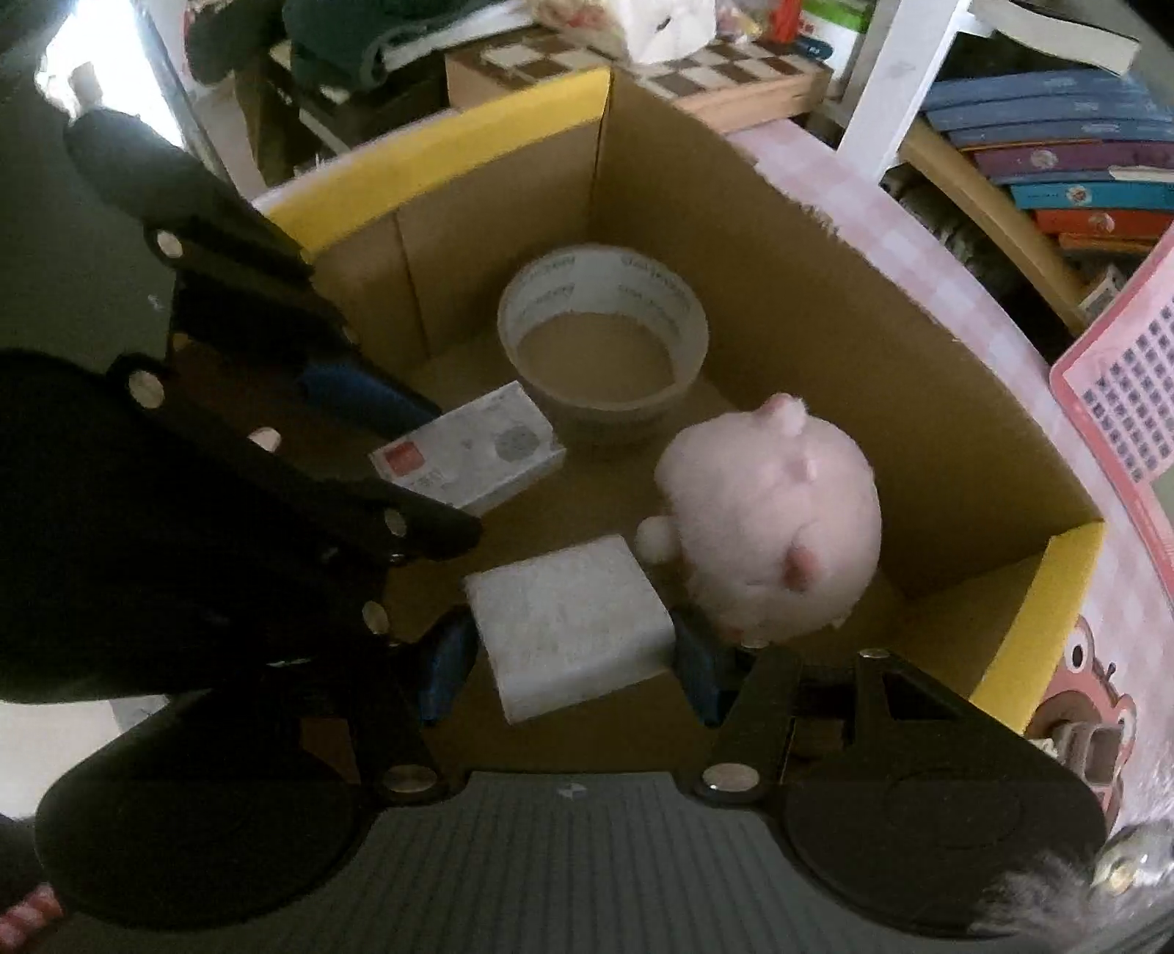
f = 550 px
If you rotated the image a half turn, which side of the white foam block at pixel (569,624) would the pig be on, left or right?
left
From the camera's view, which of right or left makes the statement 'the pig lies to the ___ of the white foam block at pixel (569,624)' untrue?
left
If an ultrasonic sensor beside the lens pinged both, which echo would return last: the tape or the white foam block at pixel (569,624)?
the tape
